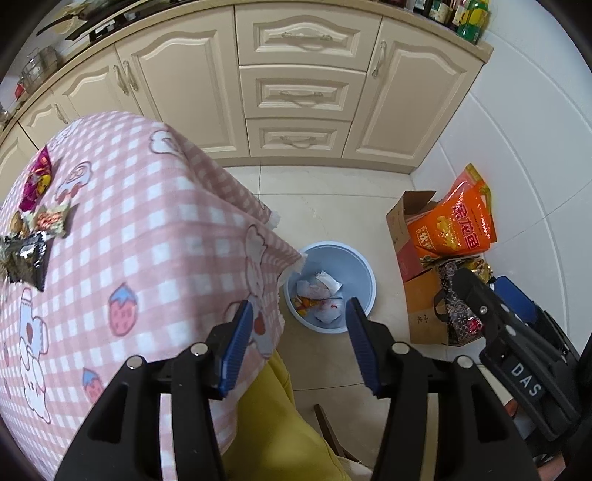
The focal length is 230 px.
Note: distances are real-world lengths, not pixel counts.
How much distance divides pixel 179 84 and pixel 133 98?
198mm

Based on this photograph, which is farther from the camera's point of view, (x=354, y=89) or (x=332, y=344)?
(x=332, y=344)

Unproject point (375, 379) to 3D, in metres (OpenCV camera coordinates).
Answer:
(0.027, 0.045, 0.066)

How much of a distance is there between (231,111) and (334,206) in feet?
1.865

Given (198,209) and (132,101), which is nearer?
(198,209)

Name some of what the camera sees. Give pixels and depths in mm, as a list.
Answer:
- soft pink checked cloth [148, 229]: 121 mm

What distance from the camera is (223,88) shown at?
0.587 m

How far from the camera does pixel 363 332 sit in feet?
0.293

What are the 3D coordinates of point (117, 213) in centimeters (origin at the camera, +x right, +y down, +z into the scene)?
(-12.9, -2.4, 12.4)

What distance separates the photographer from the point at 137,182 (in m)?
0.134

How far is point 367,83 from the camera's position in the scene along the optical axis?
57.9cm

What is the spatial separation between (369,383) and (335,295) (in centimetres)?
72.1

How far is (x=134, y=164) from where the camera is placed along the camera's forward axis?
0.140 m

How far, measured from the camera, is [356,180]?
1014mm

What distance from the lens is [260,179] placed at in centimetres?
98.2

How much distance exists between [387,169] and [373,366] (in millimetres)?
1134

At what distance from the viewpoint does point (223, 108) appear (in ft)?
2.185

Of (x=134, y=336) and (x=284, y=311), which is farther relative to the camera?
(x=284, y=311)
